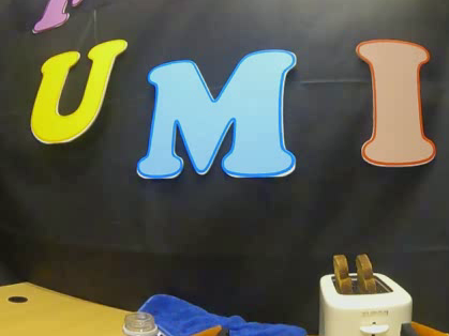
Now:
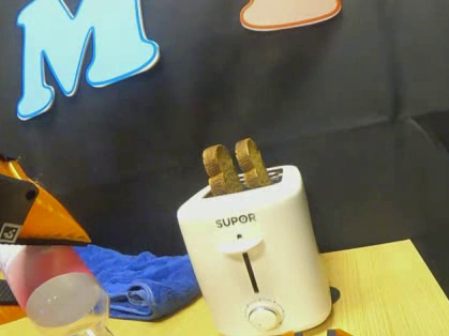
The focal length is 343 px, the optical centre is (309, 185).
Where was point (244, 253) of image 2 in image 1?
[375, 333]
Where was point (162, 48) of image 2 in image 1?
[297, 161]
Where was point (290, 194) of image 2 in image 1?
[406, 301]
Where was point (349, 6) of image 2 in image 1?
[441, 154]
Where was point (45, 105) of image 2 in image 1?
[172, 173]
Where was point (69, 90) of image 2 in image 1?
[201, 169]
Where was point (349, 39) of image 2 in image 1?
[436, 181]
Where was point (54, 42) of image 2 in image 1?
[189, 116]
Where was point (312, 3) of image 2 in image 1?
[416, 148]
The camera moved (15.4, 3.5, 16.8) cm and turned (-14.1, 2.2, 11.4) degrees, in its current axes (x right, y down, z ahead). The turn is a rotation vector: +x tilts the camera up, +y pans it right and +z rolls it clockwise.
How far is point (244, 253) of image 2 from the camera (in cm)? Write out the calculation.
Match in image 1: (375, 333)
Lens distortion: too large to triangulate
Depth ≈ 28.7 cm
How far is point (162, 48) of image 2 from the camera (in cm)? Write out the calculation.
Match in image 1: (297, 161)
Lens distortion: too large to triangulate
Depth ≈ 46.8 cm
